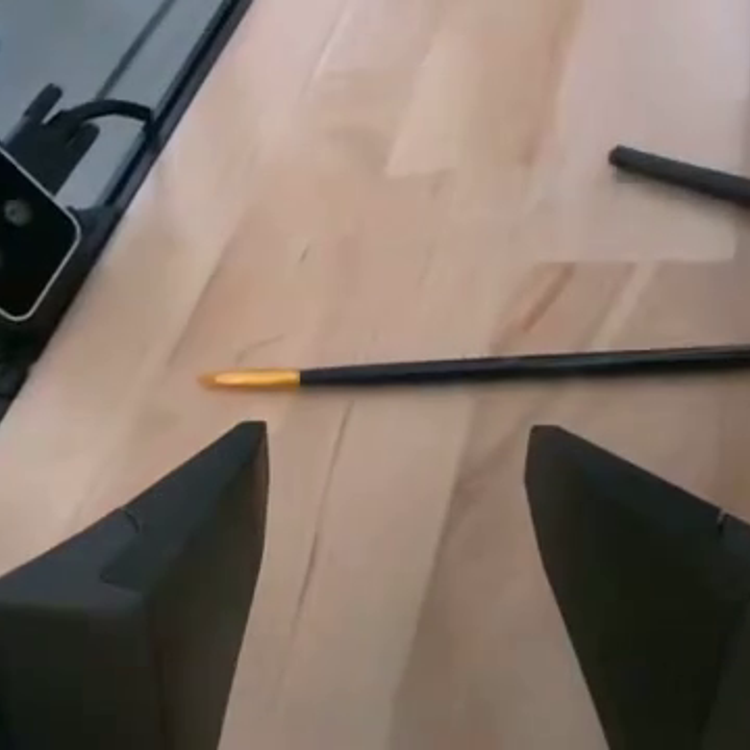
1. Left/right offset of the longer orange-tipped brush at pixel [601, 363] with respect to the end effector?
[a] right by 4.1 centimeters
[b] left by 4.1 centimeters
[a] right by 4.1 centimeters
2. If the hand keeps moving straight where it points, how far until the fingertips are level with the longer orange-tipped brush at pixel [601, 363]?
[a] 1.9 centimeters
[b] 5.6 centimeters
[c] 3.2 centimeters
[c] 3.2 centimeters
3. how far up or down should you move the gripper, in its own frame, to line up on the longer orange-tipped brush at pixel [601, 363]? Report lengths in centimeters.
Up by 1.1 centimeters
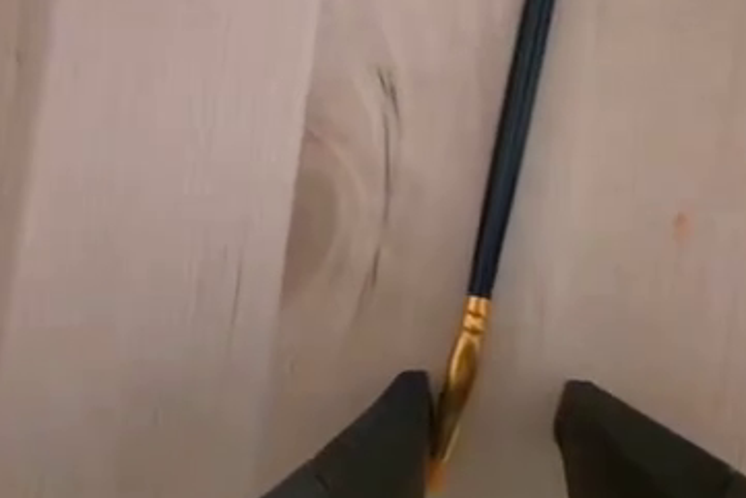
4. Left/right offset of the gold ferrule at pixel [463, 354] with respect to the end effector? Report lengths in centimeters.
Left by 0.7 centimeters
5. how far up or down should you move the gripper, in its own frame, to line up on the gold ferrule at pixel [463, 354]?
[a] up by 2.0 centimeters
[b] down by 2.0 centimeters
[a] up by 2.0 centimeters
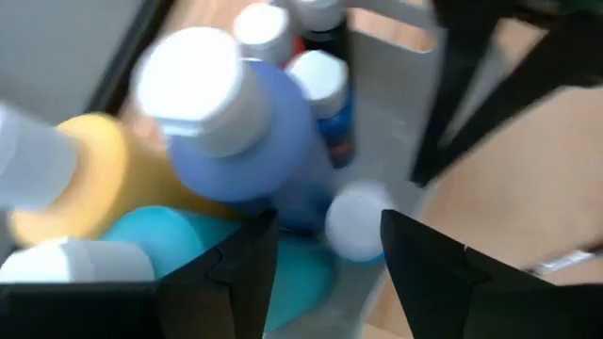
6. Left/right offset of the teal bottle at pixel [161, 239] with respect to the end effector?
[a] left by 5.0 centimeters
[b] right by 5.0 centimeters
[a] left by 5.0 centimeters
7. how far up or down should you move the gripper, in its own frame, to line up on the yellow bottle at pixel [89, 188]?
[a] up by 2.0 centimeters
[b] down by 2.0 centimeters
[a] up by 2.0 centimeters
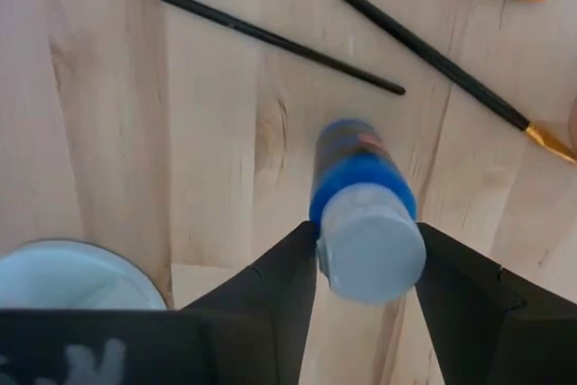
8. Left/right offset of the blue paint bottle at pixel [361, 214] with respect to the end effector? Report lengths in centimeters.
Left by 0.5 centimeters
9. how far up or down should you move the gripper, in its own frame, to line up on the blue paint bottle at pixel [361, 214]?
[a] down by 2.3 centimeters
[b] up by 2.3 centimeters
[b] up by 2.3 centimeters
